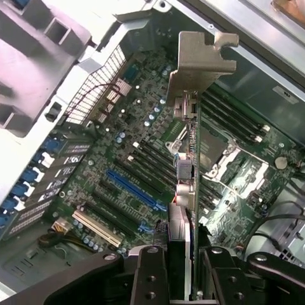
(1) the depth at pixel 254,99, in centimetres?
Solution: about 34.2 cm
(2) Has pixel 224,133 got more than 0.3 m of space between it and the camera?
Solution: yep
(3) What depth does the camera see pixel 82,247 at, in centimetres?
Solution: about 39.9 cm
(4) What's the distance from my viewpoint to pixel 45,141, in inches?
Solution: about 10.0 in
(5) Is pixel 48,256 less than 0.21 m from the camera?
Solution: nope
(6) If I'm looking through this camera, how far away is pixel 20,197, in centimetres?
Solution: about 29.3 cm
